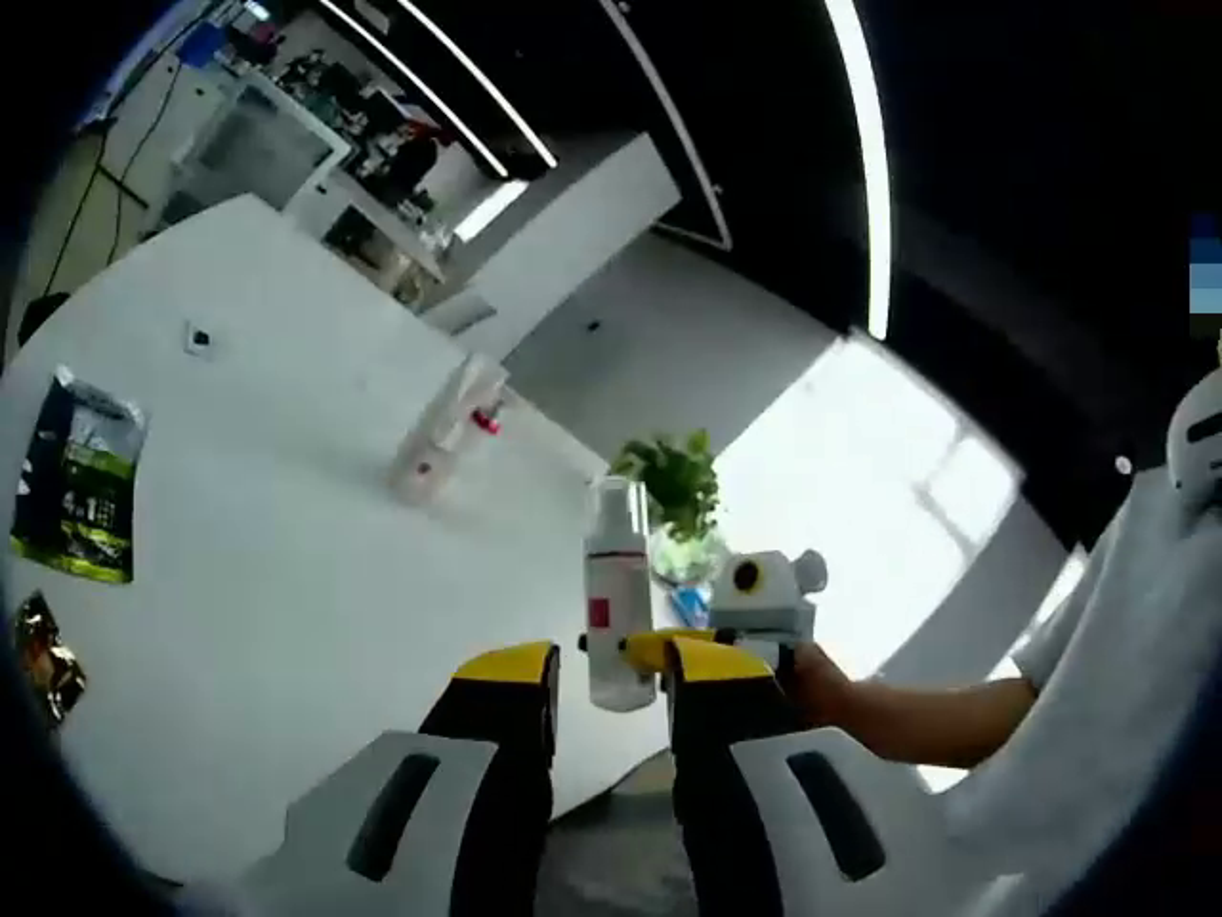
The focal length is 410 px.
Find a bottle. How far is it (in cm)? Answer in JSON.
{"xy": [617, 602], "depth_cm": 18.9}
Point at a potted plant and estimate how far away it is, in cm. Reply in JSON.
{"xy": [676, 476], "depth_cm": 119.4}
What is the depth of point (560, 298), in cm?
303.5
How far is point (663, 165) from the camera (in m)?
2.611
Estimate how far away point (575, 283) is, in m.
3.012
